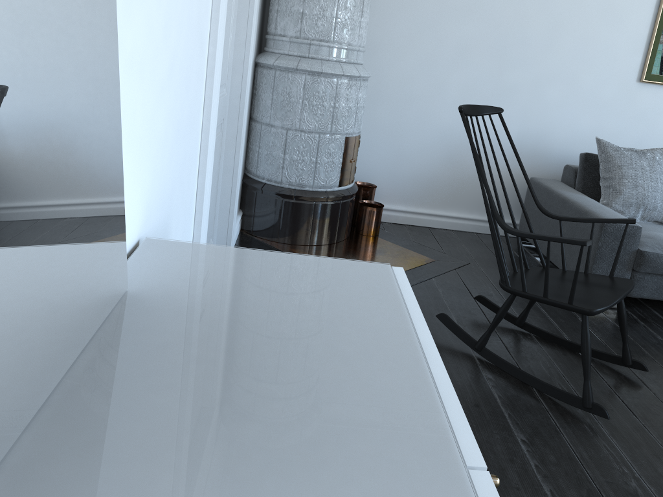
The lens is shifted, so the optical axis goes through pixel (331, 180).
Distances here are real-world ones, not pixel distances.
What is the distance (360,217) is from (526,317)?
137 cm

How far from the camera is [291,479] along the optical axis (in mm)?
8550

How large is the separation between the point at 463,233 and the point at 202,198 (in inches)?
104

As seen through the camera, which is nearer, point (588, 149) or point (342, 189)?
point (342, 189)

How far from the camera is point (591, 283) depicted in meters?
2.35

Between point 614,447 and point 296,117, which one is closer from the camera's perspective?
point 614,447

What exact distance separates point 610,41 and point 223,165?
9.12ft

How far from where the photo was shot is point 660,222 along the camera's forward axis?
11.3 ft

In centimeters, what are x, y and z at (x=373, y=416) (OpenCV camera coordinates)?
(66, 371, 897)

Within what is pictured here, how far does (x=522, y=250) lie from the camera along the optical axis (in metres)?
2.55

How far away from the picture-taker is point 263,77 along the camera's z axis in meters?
3.31

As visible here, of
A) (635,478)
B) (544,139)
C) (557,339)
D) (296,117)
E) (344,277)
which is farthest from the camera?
(344,277)

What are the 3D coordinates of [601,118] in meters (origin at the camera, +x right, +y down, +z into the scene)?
(1.90, -0.43, 4.00)

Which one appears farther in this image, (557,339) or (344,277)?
(344,277)

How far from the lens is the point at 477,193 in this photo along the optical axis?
4.09 metres

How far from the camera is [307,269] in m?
10.1

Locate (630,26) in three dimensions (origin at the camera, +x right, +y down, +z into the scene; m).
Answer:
(2.03, -1.04, 3.86)

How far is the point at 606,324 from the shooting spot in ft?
9.42

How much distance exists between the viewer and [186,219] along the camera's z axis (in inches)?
67.5

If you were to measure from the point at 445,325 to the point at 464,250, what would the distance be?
3.86 ft

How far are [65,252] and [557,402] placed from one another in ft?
6.54

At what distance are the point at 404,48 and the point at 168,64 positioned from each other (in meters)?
2.79

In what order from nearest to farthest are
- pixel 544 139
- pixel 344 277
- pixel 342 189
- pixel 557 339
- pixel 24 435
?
pixel 557 339, pixel 342 189, pixel 544 139, pixel 24 435, pixel 344 277
